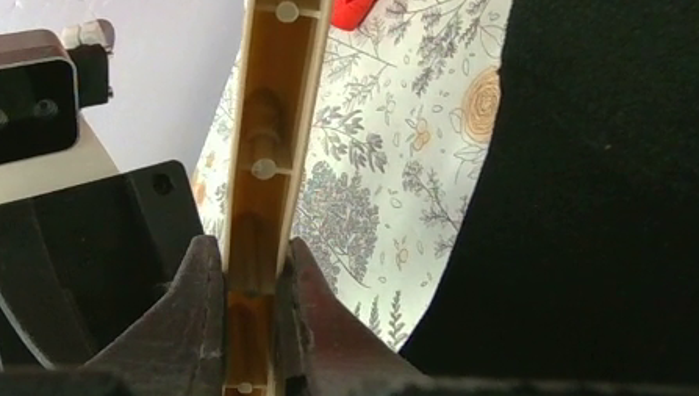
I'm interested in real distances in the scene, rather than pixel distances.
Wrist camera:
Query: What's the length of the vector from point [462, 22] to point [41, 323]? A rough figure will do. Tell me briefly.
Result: The distance of point [462, 22] from point [41, 323] is about 27 cm.
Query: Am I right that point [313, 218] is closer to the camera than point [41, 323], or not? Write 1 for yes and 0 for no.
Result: 0
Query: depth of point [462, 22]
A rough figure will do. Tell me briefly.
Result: Point [462, 22] has a depth from the camera of 37 cm.
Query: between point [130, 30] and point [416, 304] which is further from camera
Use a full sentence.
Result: Measured from the camera, the farther of point [130, 30] and point [416, 304] is point [130, 30].
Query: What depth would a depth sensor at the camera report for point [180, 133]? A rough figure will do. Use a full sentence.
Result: Seen from the camera, point [180, 133] lies at a depth of 72 cm.
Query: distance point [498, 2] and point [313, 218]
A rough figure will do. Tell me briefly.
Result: The straight-line distance between point [498, 2] and point [313, 218] is 19 cm.
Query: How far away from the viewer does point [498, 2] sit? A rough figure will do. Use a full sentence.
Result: From where the picture was taken, point [498, 2] is about 35 cm away.
